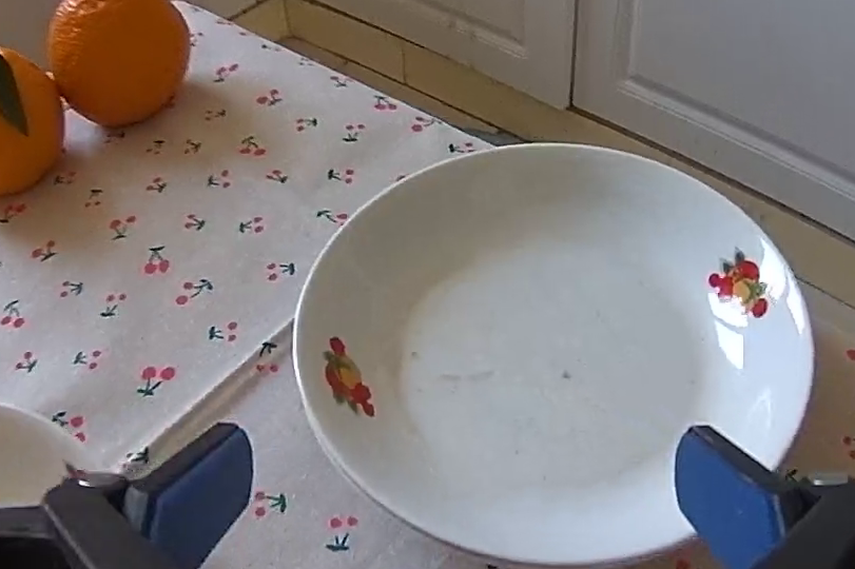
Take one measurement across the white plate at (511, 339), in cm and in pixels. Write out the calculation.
Real span ≈ 17.5 cm
Edge pixels: (294, 357), (812, 357)
Apparent span = 812 − 294 = 518 px
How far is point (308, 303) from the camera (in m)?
0.27
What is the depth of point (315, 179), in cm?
37.5
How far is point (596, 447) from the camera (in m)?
0.27
